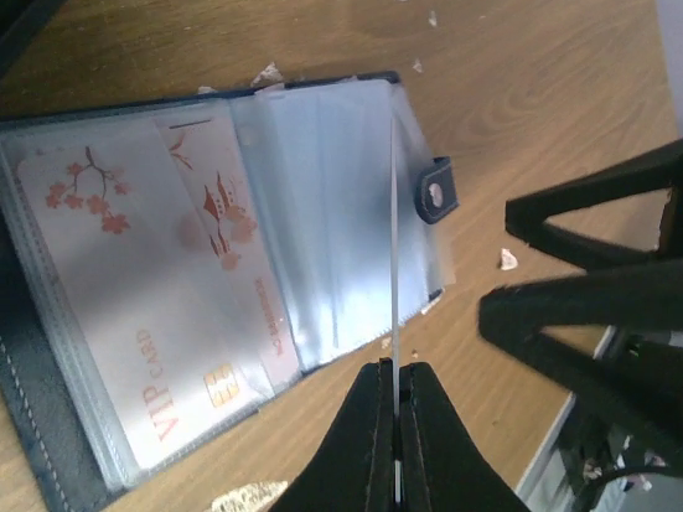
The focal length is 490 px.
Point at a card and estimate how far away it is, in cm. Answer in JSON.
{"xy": [141, 279], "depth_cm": 12.9}
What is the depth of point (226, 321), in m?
0.146
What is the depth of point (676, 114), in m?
0.503
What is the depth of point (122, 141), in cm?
12.6
